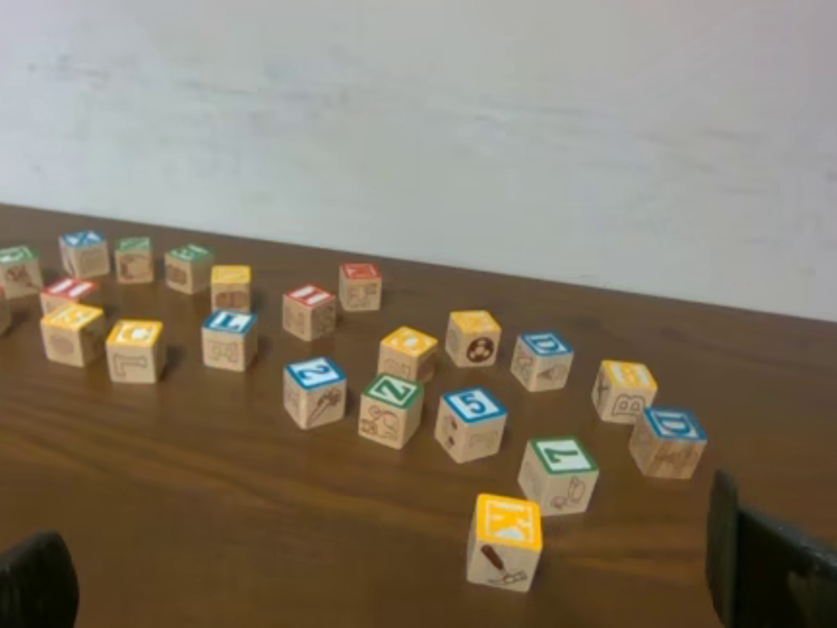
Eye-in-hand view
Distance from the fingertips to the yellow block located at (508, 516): 0.218 m.
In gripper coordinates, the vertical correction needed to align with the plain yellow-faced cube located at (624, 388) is 0.124 m down.
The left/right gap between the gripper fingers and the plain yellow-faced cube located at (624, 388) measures 0.160 m right.
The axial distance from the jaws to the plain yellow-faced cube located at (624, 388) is 0.290 m.
